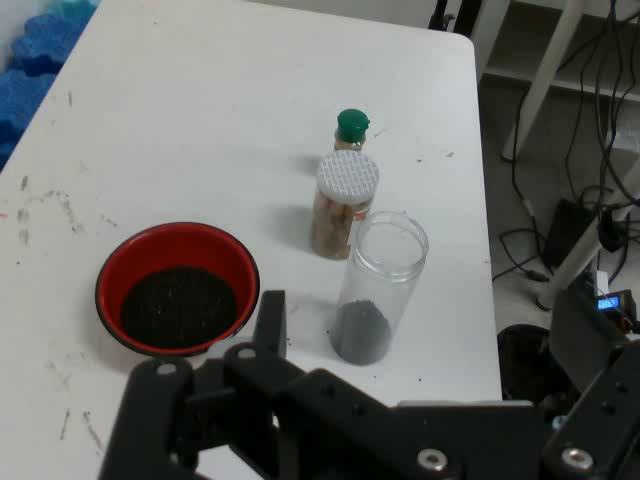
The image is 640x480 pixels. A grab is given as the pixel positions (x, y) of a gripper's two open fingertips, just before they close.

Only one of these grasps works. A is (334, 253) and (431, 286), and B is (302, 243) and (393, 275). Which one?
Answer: A

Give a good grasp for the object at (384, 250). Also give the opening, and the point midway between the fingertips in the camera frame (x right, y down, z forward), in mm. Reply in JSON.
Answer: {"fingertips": [[339, 247], [431, 276]], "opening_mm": 84, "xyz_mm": [56, 20, 526]}

